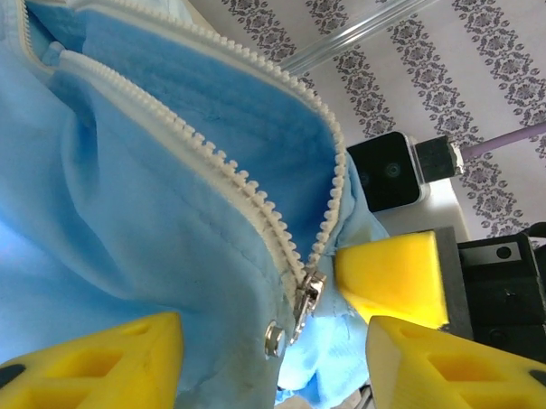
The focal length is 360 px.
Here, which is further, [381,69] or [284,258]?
[381,69]

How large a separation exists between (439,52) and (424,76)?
5.6 cm

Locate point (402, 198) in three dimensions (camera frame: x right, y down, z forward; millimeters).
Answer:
(75, -4, 206)

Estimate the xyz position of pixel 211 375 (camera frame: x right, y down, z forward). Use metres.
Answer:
(-0.018, 0.049, 0.102)

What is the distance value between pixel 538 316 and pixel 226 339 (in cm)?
13.0

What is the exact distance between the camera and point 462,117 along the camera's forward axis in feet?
2.296

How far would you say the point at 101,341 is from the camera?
7.4cm

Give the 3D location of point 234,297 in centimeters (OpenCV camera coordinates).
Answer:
(-1.1, 2.7, 10.3)

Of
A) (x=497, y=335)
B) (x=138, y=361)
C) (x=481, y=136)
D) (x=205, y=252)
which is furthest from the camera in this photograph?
(x=481, y=136)

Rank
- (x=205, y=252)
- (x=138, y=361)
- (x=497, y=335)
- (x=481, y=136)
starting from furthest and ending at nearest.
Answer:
(x=481, y=136) → (x=497, y=335) → (x=205, y=252) → (x=138, y=361)

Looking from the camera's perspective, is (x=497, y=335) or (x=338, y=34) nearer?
(x=497, y=335)

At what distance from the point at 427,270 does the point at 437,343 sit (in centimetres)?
5.0

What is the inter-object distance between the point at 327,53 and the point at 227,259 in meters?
0.842

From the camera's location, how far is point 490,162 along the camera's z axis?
0.665 m

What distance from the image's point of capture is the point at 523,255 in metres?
0.152

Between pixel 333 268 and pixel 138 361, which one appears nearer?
pixel 138 361

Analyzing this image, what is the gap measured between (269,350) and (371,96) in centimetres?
77.7

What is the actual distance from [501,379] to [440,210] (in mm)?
155

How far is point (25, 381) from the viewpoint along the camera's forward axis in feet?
0.197

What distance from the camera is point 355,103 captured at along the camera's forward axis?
0.803 metres

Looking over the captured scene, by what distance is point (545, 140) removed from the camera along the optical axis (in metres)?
0.631

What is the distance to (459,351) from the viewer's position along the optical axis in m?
0.072

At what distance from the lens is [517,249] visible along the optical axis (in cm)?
15.4
